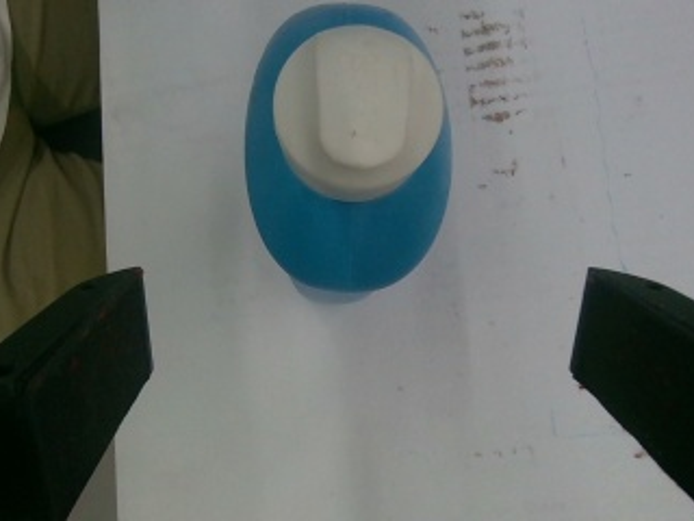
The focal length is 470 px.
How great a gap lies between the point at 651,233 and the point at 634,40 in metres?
0.120

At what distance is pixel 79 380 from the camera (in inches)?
2.63

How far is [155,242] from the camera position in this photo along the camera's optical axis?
27.1cm

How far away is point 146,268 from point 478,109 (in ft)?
0.719

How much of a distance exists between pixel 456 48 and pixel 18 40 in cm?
38.0

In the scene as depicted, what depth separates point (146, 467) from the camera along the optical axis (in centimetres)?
25.9

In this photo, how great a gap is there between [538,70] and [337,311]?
19.1 centimetres

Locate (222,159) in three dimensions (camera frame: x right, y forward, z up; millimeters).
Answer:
(-75, 277, 60)

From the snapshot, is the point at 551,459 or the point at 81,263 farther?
the point at 81,263

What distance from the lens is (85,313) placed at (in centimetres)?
7.2

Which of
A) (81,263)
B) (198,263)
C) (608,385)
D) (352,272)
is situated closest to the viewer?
(608,385)

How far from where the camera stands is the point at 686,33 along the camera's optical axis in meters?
0.302

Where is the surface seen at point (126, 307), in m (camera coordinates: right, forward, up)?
(-0.039, 0.082, -0.008)

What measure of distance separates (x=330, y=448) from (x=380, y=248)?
190mm

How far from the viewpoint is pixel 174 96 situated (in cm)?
27.9

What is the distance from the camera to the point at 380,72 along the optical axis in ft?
0.269

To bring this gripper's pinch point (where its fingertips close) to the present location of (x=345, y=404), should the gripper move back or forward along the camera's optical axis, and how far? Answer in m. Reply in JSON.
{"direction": "forward", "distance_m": 0.156}

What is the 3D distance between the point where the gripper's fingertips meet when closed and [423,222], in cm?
2.3

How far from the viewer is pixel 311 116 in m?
0.082

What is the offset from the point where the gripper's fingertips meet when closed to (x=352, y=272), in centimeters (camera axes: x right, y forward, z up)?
(0.0, 0.2, 0.3)

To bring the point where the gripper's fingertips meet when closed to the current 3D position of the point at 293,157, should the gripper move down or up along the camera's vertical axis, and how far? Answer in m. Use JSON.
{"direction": "up", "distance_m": 0.026}

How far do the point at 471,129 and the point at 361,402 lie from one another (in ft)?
0.571

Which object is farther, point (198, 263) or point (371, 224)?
point (198, 263)

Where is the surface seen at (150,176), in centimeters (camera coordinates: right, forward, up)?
(-11.7, 27.4, 5.0)

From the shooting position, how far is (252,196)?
11.6 cm

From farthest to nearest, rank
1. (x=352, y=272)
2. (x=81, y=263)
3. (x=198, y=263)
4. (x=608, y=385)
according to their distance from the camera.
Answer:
1. (x=81, y=263)
2. (x=198, y=263)
3. (x=352, y=272)
4. (x=608, y=385)
